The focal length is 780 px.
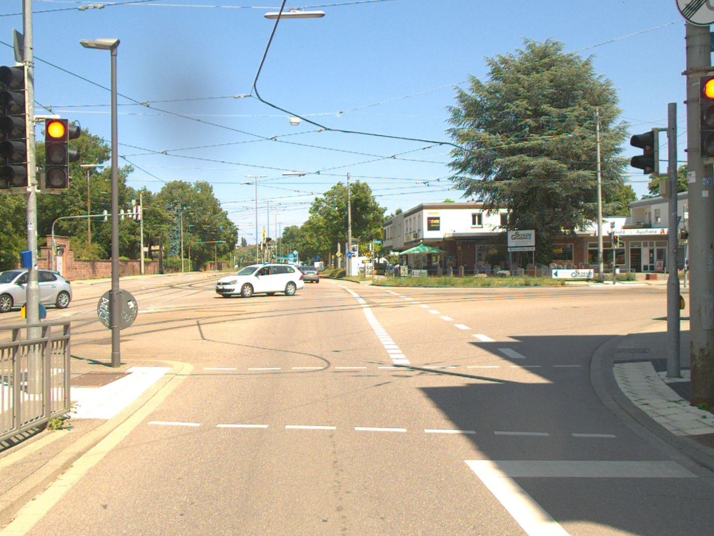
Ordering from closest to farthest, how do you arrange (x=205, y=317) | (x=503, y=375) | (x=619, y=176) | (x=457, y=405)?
1. (x=457, y=405)
2. (x=503, y=375)
3. (x=205, y=317)
4. (x=619, y=176)

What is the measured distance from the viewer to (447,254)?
70445 millimetres

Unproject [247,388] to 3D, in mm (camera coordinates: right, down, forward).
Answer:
(-1392, 1461, 9925)

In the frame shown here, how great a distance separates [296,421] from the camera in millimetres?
7896

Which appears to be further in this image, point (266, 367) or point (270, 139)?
point (270, 139)

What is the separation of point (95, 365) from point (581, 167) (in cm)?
5520

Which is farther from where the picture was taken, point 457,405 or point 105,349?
point 105,349

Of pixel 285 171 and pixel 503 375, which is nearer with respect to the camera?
pixel 503 375

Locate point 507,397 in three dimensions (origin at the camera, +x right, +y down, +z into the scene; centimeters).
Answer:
(178, 145, 932)

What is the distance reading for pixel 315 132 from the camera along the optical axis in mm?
24850

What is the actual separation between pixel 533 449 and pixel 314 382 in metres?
4.10

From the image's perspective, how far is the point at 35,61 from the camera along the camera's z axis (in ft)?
30.3

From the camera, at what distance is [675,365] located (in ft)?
34.8

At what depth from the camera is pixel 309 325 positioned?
19701 mm

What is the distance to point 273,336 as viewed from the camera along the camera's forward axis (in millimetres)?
16643

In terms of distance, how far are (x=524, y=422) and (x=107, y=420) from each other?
13.6 ft

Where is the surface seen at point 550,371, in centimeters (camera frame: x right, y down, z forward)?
(278, 142, 1133)

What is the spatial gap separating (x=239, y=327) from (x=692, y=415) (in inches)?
503

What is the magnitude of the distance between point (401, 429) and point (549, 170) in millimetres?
54081

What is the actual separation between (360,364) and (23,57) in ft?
20.7

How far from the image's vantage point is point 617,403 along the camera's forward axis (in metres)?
8.95

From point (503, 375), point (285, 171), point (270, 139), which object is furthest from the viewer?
point (285, 171)

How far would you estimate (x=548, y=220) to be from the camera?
6472 cm
